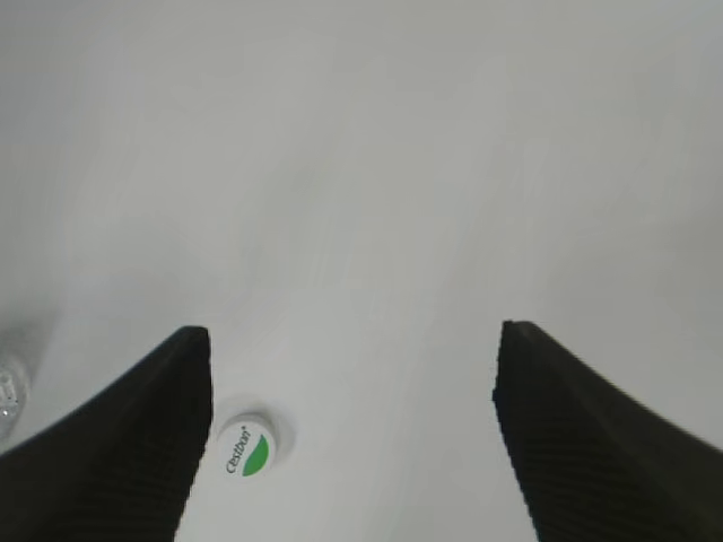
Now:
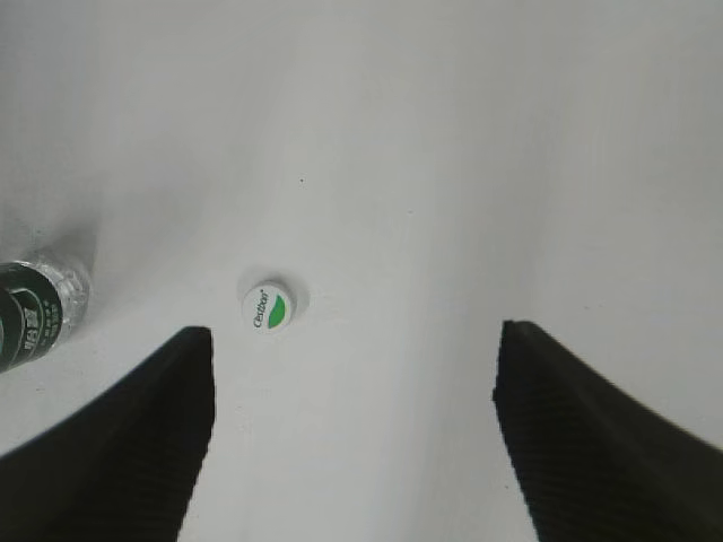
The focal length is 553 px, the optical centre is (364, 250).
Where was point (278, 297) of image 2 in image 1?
[261, 437]
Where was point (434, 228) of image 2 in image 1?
[451, 375]
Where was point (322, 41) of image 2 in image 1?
[359, 155]
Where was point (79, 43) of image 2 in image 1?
[80, 108]
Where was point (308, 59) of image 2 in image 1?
[342, 171]
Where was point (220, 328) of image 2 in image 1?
hidden
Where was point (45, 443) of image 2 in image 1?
on the gripper
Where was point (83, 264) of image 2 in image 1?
[24, 368]
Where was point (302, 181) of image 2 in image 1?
[312, 302]
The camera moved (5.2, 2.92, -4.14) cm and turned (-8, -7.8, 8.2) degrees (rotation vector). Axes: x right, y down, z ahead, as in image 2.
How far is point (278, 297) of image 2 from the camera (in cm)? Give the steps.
Match in image 1: (261, 437)
Lens distortion: small
Without the rotation = (261, 437) rotated by (8, 7.8, -8.2) degrees = (361, 359)
Disparity in x = 361 − 278 = 83 px
Pixels from centre = 361 − 364 = -3 px
Depth = (focal length × move right − pixels from centre × move ahead) ÷ disparity = (553 × 5.2 − (-3) × (-4.14)) ÷ 83 = (2875.6 − 12.42) ÷ 83 = 2863.18 ÷ 83 = 34.5 cm
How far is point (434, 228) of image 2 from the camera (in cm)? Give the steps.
Match in image 1: (451, 375)
Lens distortion: small
Without the rotation = (451, 375) rotated by (8, 7.8, -8.2) degrees = (539, 280)
Disparity in x = 539 − 434 = 105 px
Pixels from centre = 539 − 364 = 175 px
Depth = (focal length × move right − pixels from centre × move ahead) ÷ disparity = (553 × 5.2 − 175 × (-4.14)) ÷ 105 = (2875.6 − (-724.5)) ÷ 105 = 3600.1 ÷ 105 = 34.3 cm
